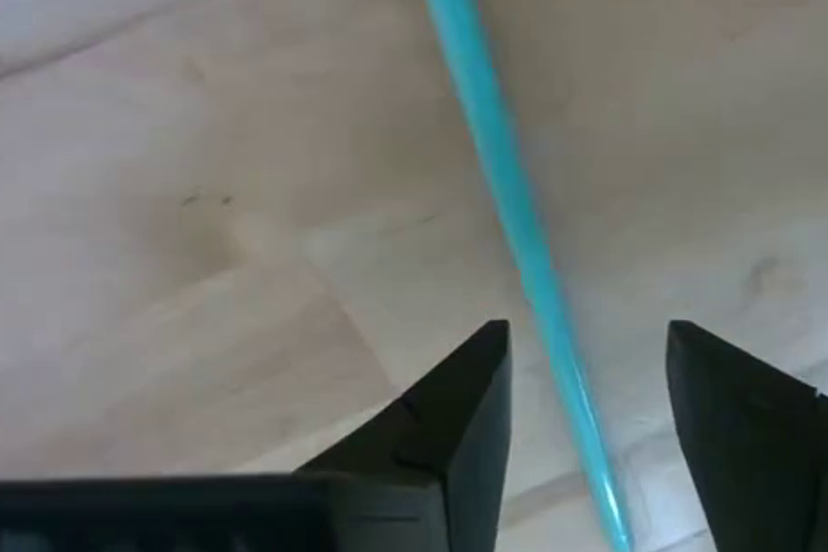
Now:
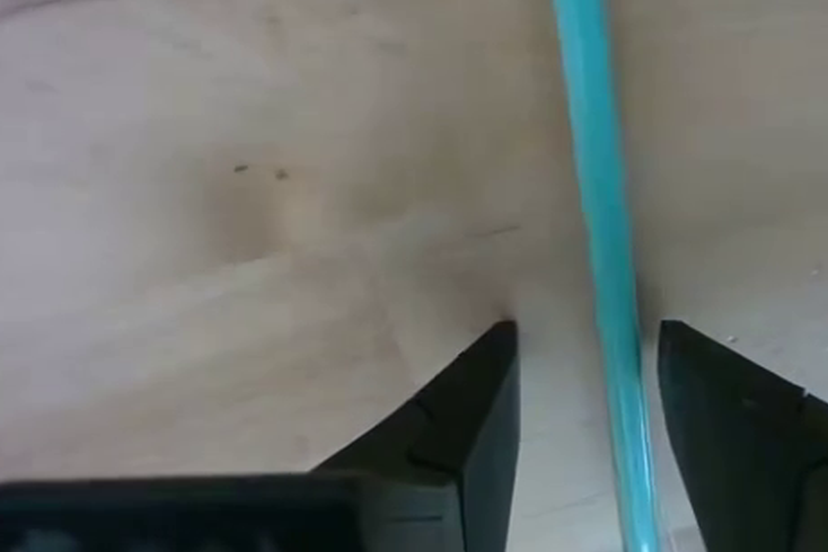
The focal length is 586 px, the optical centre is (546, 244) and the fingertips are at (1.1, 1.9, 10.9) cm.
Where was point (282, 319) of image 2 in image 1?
[250, 322]
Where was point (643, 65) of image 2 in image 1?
[525, 61]
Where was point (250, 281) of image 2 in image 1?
[215, 293]
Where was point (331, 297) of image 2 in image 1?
[289, 297]
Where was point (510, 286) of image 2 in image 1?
[442, 267]
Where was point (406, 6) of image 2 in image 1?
[309, 40]
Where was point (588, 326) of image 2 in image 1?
[517, 296]
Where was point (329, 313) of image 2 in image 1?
[289, 312]
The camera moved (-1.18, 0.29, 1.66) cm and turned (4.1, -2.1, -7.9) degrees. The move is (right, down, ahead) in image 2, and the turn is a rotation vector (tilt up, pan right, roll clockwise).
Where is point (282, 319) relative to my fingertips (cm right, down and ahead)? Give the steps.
Match in image 1: (250, 322)
Lens distortion: small, but the parallax is too slight for a reliable depth
Depth by eye ≈ 10.4 cm
Right of the camera = (x − centre x) × depth ÷ focal length = (282 − 546) × 10.4 ÷ 586 = -4.7 cm
Down from the camera = (y − centre y) × depth ÷ focal length = (319 − 244) × 10.4 ÷ 586 = 1.3 cm
Offset = (right, down, depth) − fingertips = (-4.7, 1.3, 10.4) − (1.1, 1.9, 10.9) = (-5.8, -0.6, -0.5) cm
Would closing now pinch that exact spot? no
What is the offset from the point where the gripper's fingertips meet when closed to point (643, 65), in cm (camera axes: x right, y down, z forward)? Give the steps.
Match in image 1: (525, 61)
Lens distortion: small
Corrected for the turn = (525, 61) rotated by (-4.1, 2.1, 7.9) degrees = (569, 106)
Disparity in x = 569 − 643 = -74 px
Pixels from centre = 569 − 546 = 23 px
Depth = (focal length × move right − pixels from centre × move ahead) ÷ disparity = (586 × (-1.18) − 23 × 1.66) ÷ (-74) = (-691.48 − 38.18) ÷ (-74) = -729.66 ÷ (-74) = 9.9 cm
Right of the camera = (x − centre x) × depth ÷ focal length = (643 − 546) × 9.9 ÷ 586 = 1.6 cm
Down from the camera = (y − centre y) × depth ÷ focal length = (65 − 244) × 9.9 ÷ 586 = -3.0 cm
Offset = (right, down, depth) − fingertips = (1.6, -3.0, 9.9) − (1.1, 1.9, 10.9) = (0.5, -4.9, -1.0) cm
Would closing now pinch that exact spot? no
